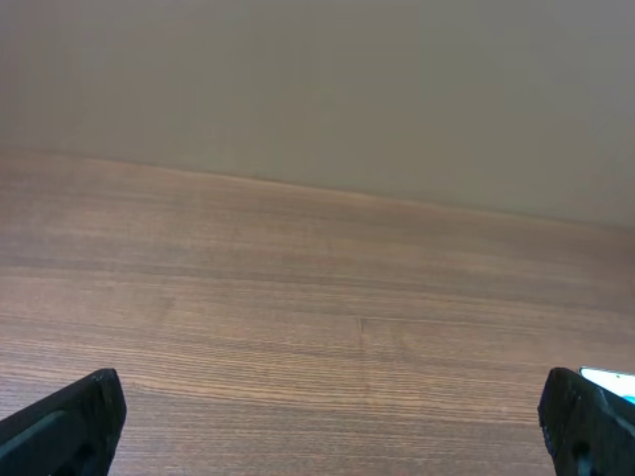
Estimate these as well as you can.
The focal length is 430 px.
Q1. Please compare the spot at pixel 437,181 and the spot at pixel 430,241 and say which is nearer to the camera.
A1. The spot at pixel 430,241

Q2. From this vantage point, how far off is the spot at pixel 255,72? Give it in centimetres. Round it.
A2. 55cm

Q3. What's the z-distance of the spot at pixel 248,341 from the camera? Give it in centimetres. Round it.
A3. 34cm

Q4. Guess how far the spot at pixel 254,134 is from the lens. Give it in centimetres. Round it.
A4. 60cm

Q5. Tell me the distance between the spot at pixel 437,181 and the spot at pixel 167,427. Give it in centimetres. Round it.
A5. 50cm

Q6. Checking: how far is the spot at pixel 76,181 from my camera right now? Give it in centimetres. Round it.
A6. 54cm

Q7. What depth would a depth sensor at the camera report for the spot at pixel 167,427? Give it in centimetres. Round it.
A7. 27cm

